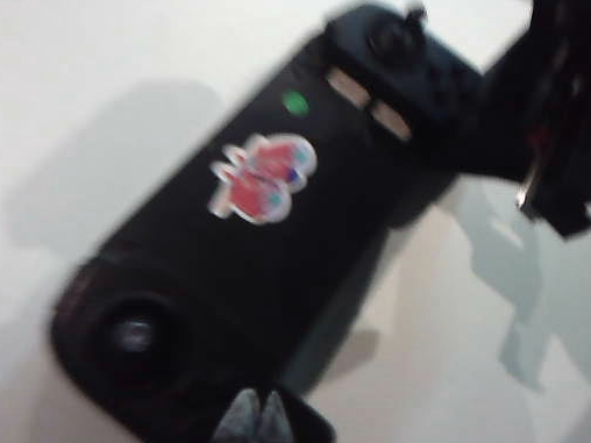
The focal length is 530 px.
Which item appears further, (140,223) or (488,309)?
(488,309)

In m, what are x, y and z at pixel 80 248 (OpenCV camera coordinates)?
(-0.084, 0.010, 0.210)

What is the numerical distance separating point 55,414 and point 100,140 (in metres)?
0.108

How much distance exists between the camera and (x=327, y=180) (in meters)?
0.213

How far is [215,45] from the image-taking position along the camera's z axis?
25.7 centimetres

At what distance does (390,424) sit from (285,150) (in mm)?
121

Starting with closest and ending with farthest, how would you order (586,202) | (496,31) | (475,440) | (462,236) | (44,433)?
(586,202) → (44,433) → (475,440) → (462,236) → (496,31)

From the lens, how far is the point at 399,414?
8.79 inches

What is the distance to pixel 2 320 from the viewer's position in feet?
0.639

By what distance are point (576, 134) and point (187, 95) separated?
6.40 inches

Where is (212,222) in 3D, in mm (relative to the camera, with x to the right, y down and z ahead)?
(-31, 0, 195)

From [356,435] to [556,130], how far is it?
138 mm

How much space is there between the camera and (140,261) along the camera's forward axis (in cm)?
18.0

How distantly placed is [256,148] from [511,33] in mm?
206

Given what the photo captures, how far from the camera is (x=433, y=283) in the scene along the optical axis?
247 mm

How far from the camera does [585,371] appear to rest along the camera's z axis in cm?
25.8

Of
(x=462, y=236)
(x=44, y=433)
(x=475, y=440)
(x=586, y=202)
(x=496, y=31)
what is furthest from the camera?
(x=496, y=31)

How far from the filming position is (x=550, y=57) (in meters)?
0.179

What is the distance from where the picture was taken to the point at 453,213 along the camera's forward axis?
0.862 ft

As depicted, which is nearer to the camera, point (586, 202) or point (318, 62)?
point (586, 202)

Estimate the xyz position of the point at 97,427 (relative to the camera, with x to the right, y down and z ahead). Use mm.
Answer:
(-71, 73, 194)

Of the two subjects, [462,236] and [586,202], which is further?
[462,236]

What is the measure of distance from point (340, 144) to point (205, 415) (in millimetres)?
117
